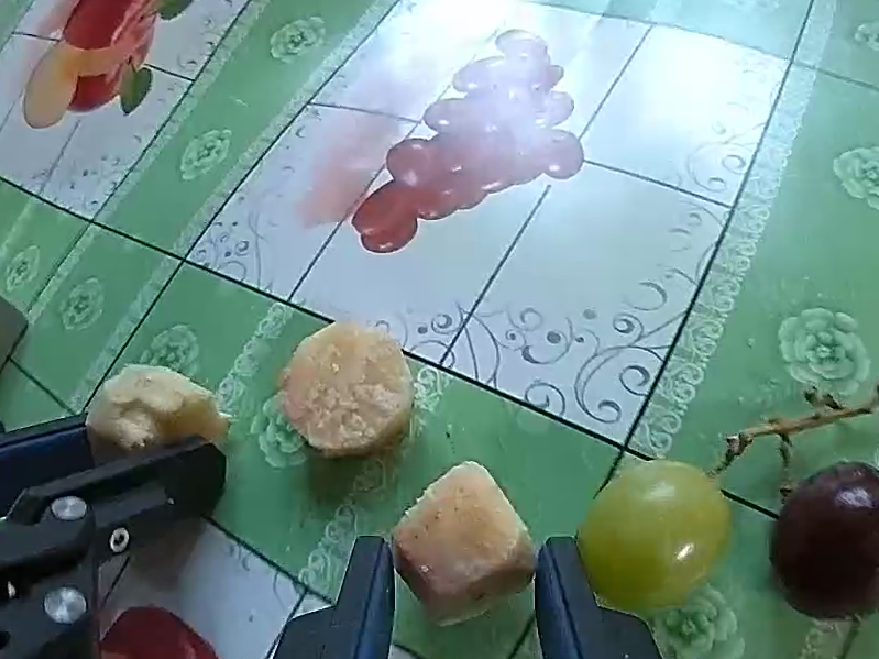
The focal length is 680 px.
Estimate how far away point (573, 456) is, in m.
0.141
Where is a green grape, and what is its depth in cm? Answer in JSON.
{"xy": [656, 527], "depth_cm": 10.9}
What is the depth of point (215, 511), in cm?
15.7
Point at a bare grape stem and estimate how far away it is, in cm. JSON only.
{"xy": [827, 413], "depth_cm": 13.0}
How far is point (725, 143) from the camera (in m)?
0.164
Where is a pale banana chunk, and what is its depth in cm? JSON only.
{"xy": [460, 541], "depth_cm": 11.2}
